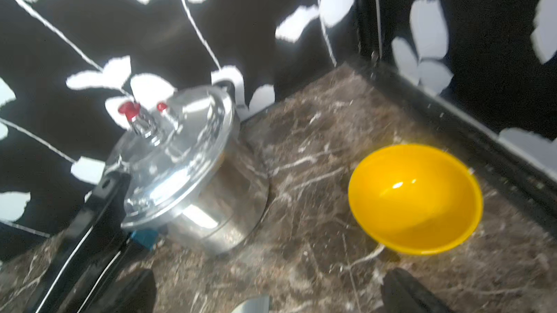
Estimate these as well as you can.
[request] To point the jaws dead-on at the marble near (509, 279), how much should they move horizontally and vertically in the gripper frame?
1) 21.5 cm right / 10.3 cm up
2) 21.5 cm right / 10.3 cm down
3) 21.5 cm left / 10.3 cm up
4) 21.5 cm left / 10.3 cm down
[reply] 2
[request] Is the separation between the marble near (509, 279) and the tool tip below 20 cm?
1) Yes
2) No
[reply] 2
